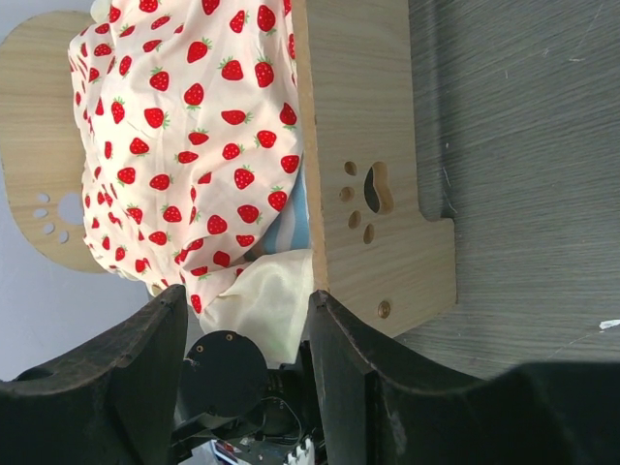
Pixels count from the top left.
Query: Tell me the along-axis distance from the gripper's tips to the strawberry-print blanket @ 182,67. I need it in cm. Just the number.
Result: 21.8
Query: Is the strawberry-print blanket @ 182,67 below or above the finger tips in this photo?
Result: above
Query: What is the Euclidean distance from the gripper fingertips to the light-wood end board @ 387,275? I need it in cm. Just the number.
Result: 16.6
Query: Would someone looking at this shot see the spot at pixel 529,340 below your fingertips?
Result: yes
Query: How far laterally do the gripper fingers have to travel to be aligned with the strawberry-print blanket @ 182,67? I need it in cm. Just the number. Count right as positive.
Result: -5.1
